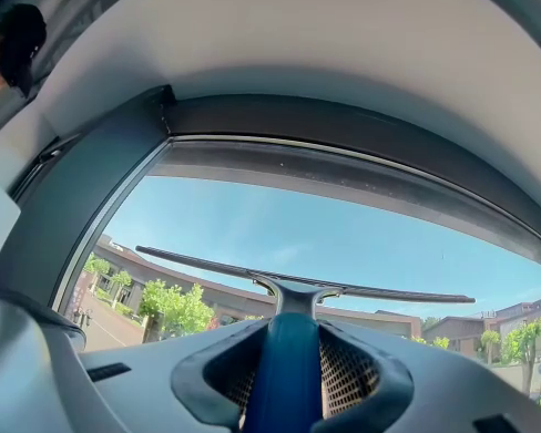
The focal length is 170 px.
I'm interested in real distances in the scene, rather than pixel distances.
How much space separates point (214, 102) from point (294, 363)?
0.464 meters

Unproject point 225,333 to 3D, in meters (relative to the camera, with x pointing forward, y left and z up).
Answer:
(0.072, 0.025, -0.058)

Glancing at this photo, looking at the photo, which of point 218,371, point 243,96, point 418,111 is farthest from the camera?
point 243,96

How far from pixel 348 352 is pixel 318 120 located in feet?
1.221

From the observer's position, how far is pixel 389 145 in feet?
0.935

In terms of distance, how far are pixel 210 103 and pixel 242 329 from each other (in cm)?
44.5

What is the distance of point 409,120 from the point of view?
0.812ft

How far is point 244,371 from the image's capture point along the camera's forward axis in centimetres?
6.2

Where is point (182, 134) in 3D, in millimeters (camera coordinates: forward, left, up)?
(429, 244, 227)

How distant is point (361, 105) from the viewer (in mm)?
270

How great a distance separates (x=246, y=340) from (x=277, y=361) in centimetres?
1.9

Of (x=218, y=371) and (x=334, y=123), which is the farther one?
(x=334, y=123)

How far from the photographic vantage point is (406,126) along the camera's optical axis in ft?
0.850

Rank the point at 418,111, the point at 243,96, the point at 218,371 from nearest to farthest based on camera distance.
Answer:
the point at 218,371, the point at 418,111, the point at 243,96

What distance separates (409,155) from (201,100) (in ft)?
1.577

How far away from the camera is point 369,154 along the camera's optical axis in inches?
12.37

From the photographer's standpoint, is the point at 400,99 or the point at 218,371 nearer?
the point at 218,371

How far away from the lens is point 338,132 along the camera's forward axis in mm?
309

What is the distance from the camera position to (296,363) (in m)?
0.062

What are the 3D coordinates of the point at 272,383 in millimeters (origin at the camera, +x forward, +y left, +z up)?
(54, 2, -76)

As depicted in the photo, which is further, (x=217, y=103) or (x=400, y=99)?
(x=217, y=103)

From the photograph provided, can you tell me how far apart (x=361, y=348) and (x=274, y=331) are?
4.7 centimetres

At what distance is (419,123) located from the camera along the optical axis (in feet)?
0.792
